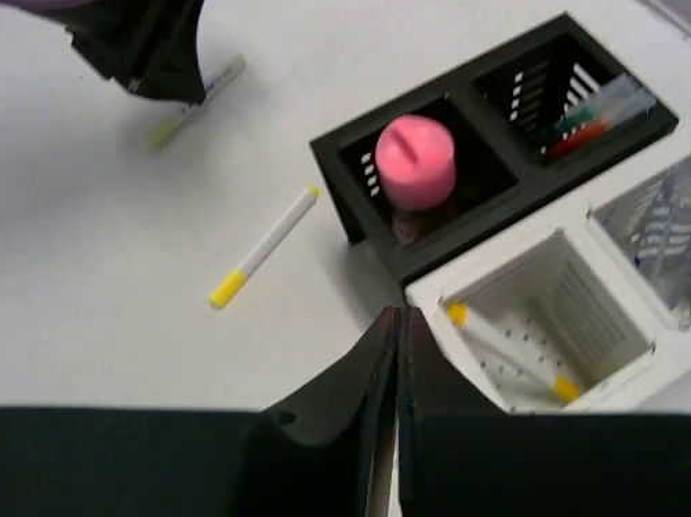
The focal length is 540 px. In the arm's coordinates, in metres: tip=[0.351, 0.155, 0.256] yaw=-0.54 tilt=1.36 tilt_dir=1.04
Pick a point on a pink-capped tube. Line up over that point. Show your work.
Pink-capped tube: at (415, 163)
Where the gripper would land: (429, 447)
Error right in the image ≈ -0.002 m
Error up in the image ≈ 0.119 m
Image right, in the arm's axes = (cos(yaw), sin(yaw)) = (cos(-0.54), sin(-0.54)) = (0.858, -0.514)
Image up, in the arm's axes = (-sin(yaw), cos(yaw)) = (0.514, 0.858)
Move = error right · image right + error up · image up = -0.002 · (0.858, -0.514) + 0.119 · (0.514, 0.858) = (0.059, 0.103) m
New position = tip + move = (0.351, 0.155) + (0.059, 0.103) = (0.410, 0.258) m
Length of the move = √(0.059² + 0.103²) = 0.119 m
Lined up before the move (within 0.02 m)? 0.119 ≥ 0.02, so no
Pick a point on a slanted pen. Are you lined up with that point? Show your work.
Slanted pen: at (511, 346)
Where the gripper would land: (429, 447)
Error right in the image ≈ 0.048 m
Error up in the image ≈ 0.042 m
Image right, in the arm's axes = (cos(yaw), sin(yaw)) = (cos(-0.54), sin(-0.54)) = (0.858, -0.514)
Image up, in the arm's axes = (-sin(yaw), cos(yaw)) = (0.514, 0.858)
Move = error right · image right + error up · image up = 0.048 · (0.858, -0.514) + 0.042 · (0.514, 0.858) = (0.063, 0.011) m
New position = tip + move = (0.351, 0.155) + (0.063, 0.011) = (0.414, 0.166) m
Length of the move = √(0.063² + 0.011²) = 0.064 m
Lined up (within 0.02 m)? 0.064 ≥ 0.02, so no
